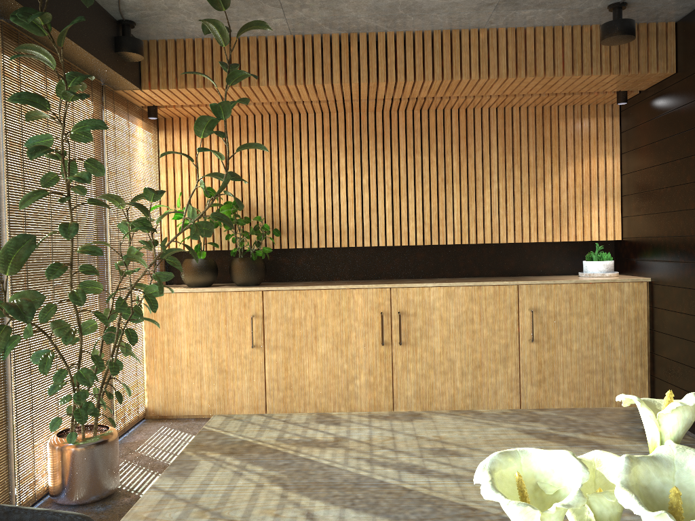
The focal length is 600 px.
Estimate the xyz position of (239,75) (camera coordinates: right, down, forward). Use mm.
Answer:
(-658, -1131, 3682)

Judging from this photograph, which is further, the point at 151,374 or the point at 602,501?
the point at 151,374

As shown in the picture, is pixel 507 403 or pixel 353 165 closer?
pixel 507 403

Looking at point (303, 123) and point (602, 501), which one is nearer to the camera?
point (602, 501)

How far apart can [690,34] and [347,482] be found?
16.1 ft

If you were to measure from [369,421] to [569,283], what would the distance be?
3.93 metres

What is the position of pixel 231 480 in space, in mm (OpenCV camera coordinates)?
(-357, 676, 1847)

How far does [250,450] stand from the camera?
2117 mm

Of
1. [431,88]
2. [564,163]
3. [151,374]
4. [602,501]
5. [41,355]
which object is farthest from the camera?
[564,163]

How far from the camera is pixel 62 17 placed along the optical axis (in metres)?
3.91

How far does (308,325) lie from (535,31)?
11.0 ft

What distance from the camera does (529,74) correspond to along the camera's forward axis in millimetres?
5190

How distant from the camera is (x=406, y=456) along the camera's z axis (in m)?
2.02

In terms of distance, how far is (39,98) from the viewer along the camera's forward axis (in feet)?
10.6

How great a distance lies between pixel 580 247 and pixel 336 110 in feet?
9.90

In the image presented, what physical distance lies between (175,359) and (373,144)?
9.79 ft

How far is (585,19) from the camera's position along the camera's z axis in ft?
16.5

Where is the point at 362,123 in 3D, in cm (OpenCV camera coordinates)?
(16, -145, 637)

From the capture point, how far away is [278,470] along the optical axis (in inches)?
75.6

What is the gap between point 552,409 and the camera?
100 inches

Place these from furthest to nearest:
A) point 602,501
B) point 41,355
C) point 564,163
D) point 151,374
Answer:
point 564,163 → point 151,374 → point 41,355 → point 602,501

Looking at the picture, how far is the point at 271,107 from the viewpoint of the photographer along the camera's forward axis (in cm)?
605

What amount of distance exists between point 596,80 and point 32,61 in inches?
178
